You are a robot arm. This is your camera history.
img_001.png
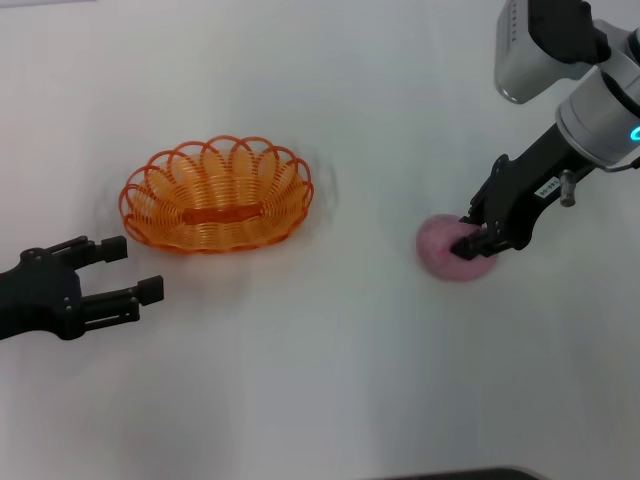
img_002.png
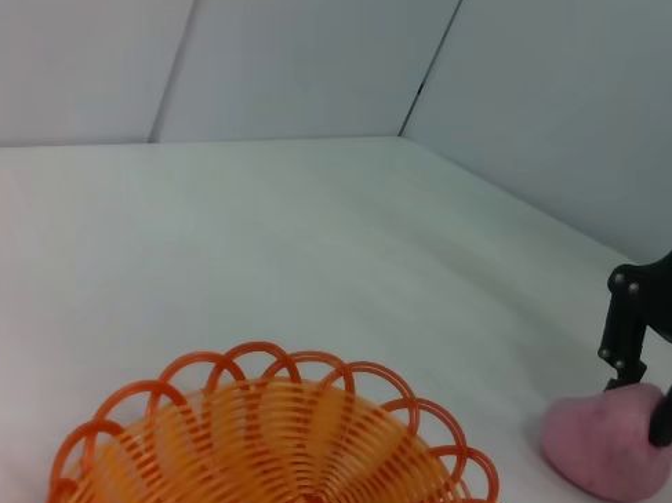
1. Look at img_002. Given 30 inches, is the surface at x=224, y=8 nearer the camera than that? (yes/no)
yes
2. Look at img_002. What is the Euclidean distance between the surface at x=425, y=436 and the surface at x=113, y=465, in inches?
6.5 inches
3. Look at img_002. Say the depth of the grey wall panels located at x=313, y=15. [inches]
24.9 inches
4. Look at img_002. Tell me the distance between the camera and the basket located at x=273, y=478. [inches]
11.5 inches
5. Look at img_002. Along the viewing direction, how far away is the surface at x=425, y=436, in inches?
15.1 inches
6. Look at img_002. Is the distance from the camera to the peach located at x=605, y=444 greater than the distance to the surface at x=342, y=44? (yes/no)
no
